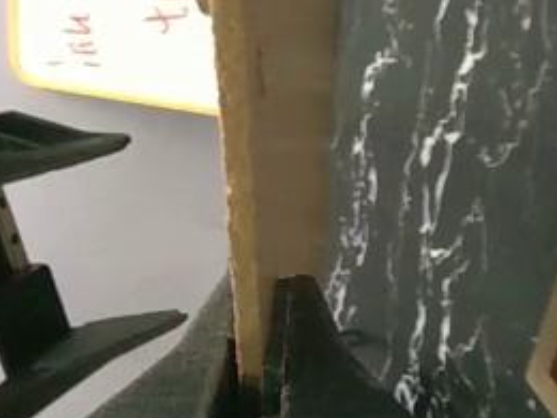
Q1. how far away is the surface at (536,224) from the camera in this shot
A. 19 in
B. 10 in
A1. A

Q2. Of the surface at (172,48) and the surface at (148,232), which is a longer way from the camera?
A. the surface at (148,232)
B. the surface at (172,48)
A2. A

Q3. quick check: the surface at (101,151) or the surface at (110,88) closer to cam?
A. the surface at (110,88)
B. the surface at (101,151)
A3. B

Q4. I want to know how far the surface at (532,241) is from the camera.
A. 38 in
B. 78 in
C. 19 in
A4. C

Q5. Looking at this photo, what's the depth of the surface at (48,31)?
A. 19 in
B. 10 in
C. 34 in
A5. C

